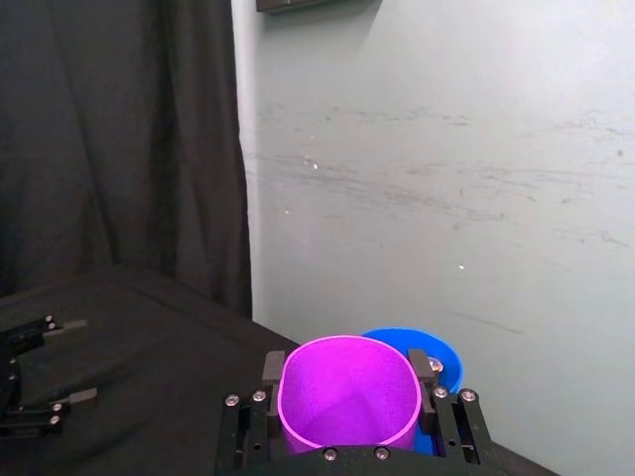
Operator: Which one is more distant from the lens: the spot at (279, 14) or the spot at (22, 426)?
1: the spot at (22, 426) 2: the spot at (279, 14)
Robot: 2
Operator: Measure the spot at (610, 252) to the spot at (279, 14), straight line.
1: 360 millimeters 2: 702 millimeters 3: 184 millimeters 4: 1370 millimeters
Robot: 2
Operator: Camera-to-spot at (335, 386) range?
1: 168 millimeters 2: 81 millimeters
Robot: 1
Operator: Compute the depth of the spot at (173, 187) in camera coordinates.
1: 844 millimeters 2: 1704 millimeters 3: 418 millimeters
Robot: 1
